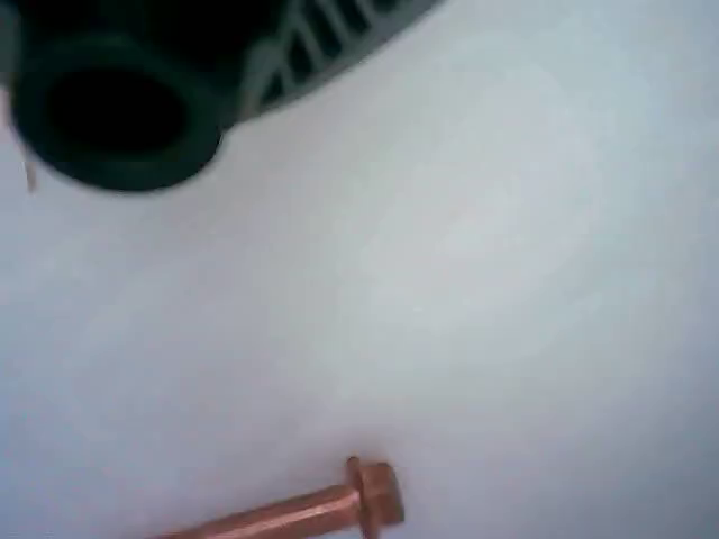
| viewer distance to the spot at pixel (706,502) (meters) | 0.195 |
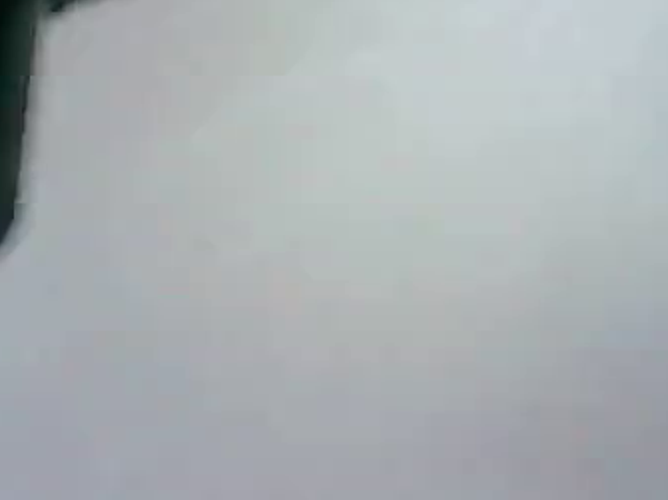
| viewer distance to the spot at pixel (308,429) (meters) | 0.202 |
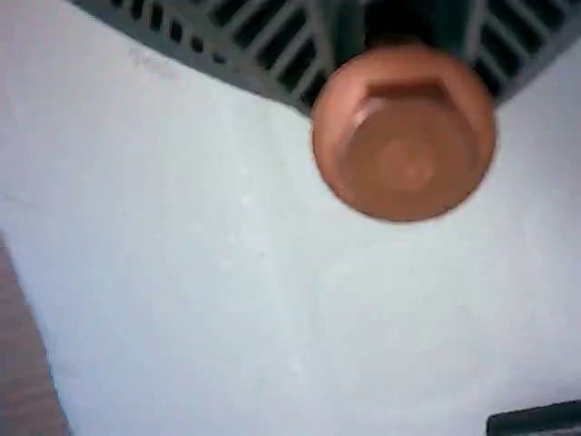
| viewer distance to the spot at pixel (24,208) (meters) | 0.219 |
